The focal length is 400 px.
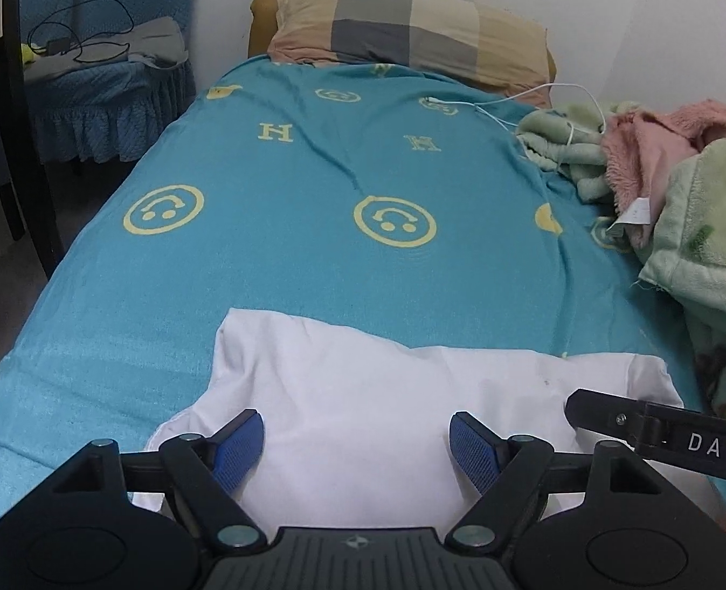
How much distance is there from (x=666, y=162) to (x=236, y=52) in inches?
43.59

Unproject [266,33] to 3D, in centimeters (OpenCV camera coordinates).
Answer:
(-23.5, -65.5, 82.7)

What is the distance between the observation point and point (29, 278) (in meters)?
0.723

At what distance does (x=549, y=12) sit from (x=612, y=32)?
0.247m

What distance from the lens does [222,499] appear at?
0.224 ft

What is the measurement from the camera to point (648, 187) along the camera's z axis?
420 mm

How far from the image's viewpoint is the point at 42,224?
594 millimetres

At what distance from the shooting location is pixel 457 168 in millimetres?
468

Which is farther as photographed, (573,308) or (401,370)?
(573,308)

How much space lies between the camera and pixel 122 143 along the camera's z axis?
0.754 m

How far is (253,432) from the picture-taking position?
0.131m

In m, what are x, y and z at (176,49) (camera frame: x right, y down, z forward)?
(-0.443, -0.601, 0.761)

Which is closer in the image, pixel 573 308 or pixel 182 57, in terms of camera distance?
pixel 573 308

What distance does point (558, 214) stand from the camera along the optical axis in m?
0.452

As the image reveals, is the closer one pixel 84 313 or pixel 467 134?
pixel 84 313

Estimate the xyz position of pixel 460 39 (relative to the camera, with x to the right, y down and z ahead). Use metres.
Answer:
(0.226, -0.602, 0.786)

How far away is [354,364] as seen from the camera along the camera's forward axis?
0.190 meters

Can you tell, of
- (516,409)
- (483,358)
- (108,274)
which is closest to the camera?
(516,409)

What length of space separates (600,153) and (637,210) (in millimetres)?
139

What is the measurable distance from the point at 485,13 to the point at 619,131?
56.5 cm

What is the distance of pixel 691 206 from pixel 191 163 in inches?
21.16

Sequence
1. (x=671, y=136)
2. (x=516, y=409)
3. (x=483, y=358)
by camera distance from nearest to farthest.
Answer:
(x=516, y=409), (x=483, y=358), (x=671, y=136)

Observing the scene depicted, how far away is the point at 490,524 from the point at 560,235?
0.411 m
